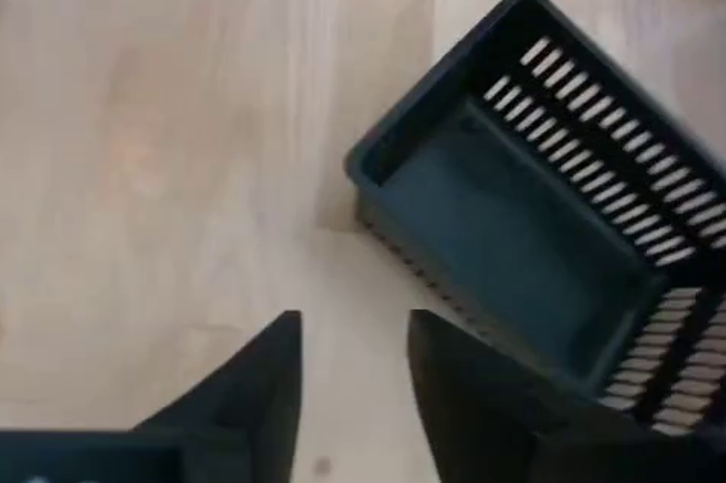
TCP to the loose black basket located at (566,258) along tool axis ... 11.3 cm.
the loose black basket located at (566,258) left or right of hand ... Right.
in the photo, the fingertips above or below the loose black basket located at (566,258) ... Below.
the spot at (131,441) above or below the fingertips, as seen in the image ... Below.
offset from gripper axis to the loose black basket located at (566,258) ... Right: 10.7 cm, then down: 2.8 cm.
